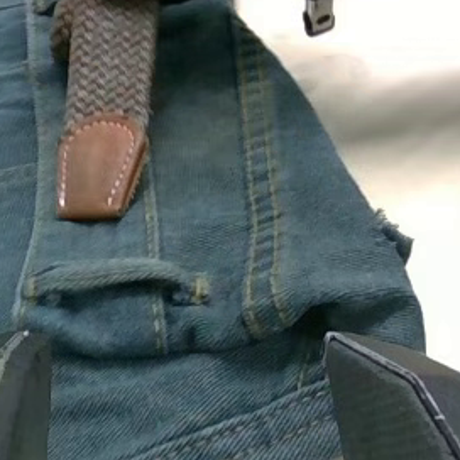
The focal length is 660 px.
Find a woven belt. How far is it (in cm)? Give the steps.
Location: (105, 34)
Opposite edges: (69, 67), (152, 75)
Size in pixels = sqrt((152 - 69)^2 + (75 - 67)^2) = 83 px
Actual size ≈ 3.1 cm
Depth = focal length * actual size / size in pixels = 660 * 3.1 / 83 = 24.7 cm
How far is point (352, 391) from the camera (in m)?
0.09
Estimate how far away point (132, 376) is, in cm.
18.8
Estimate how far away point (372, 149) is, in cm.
26.1
